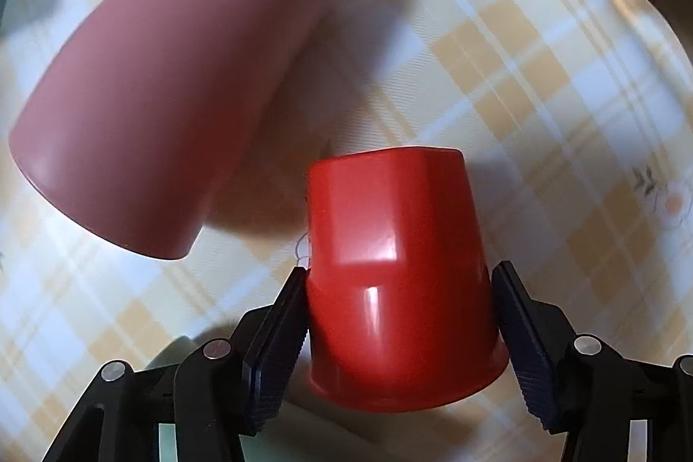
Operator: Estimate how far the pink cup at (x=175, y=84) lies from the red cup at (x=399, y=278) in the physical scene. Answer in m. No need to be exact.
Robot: around 0.07 meters
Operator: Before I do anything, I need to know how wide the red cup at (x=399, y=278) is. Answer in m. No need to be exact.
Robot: around 0.05 meters
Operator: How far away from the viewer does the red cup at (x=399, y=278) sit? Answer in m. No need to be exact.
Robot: around 0.09 meters
